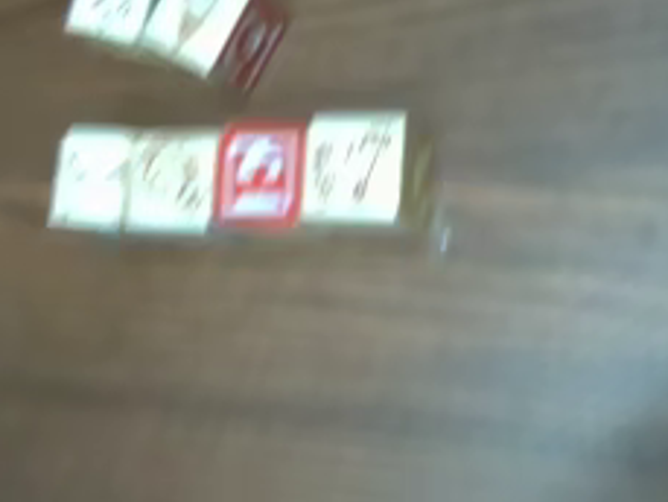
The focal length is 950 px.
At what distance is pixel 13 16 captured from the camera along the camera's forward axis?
1.218ft

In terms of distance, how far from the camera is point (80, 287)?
345 millimetres

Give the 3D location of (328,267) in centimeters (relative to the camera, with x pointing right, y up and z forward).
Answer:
(-0.2, -0.5, 31.1)

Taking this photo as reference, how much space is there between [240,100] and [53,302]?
0.333 ft

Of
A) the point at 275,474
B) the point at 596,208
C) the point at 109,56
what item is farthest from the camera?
the point at 109,56

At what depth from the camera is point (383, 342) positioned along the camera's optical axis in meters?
0.301

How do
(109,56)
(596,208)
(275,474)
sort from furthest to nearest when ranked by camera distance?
(109,56)
(275,474)
(596,208)

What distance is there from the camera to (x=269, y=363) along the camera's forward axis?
0.314 metres

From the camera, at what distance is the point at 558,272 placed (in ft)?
0.931

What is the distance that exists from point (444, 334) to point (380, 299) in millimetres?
24

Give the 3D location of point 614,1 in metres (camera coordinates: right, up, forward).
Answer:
(0.086, 0.076, 0.287)

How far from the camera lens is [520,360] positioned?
285mm

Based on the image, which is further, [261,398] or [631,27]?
[261,398]

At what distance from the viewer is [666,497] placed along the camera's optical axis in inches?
10.46

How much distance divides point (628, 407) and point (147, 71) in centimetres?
20.2

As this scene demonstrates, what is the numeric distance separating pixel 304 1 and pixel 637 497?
19.2 centimetres

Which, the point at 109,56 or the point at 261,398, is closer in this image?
the point at 261,398

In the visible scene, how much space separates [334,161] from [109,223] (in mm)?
79

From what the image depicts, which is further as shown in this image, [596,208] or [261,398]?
[261,398]

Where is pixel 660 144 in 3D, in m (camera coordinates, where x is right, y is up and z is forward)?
(0.097, 0.031, 0.277)

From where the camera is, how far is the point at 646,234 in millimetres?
276

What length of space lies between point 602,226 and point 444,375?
6.6 centimetres

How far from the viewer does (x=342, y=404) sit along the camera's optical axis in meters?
0.304
